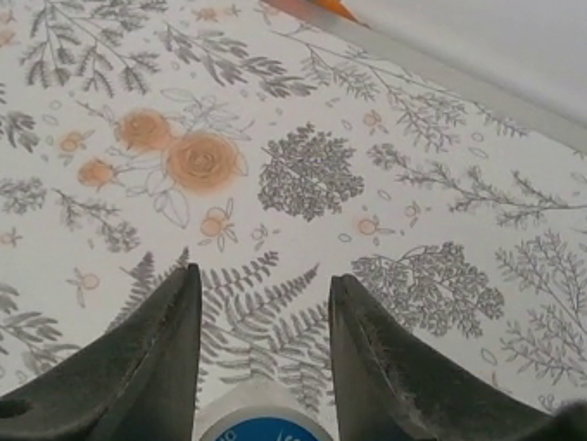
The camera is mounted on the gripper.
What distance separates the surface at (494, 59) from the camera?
about 42.8 cm
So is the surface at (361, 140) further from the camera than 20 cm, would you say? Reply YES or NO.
YES
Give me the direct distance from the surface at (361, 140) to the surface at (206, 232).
about 10.5 cm
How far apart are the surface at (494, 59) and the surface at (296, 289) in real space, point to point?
about 20.5 cm
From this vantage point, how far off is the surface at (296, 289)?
about 34.0 cm
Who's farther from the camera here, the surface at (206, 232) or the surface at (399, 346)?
the surface at (206, 232)
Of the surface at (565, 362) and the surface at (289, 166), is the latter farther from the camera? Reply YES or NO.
YES
